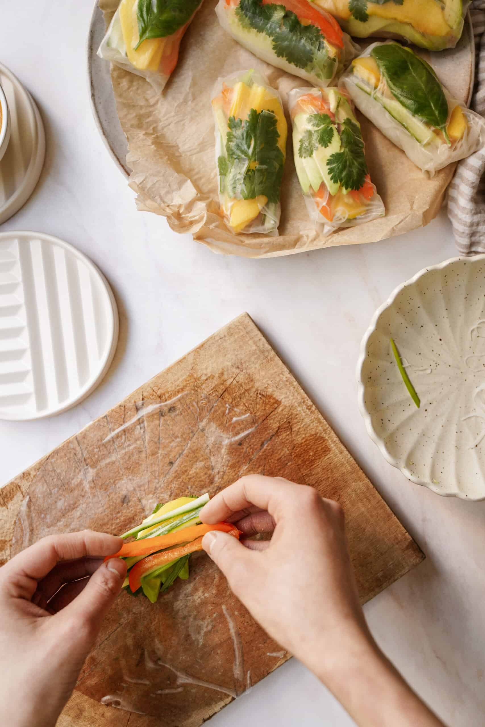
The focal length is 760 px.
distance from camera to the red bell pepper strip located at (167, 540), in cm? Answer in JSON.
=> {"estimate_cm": 48.6}
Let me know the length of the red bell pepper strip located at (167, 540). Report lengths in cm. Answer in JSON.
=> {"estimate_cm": 8.5}
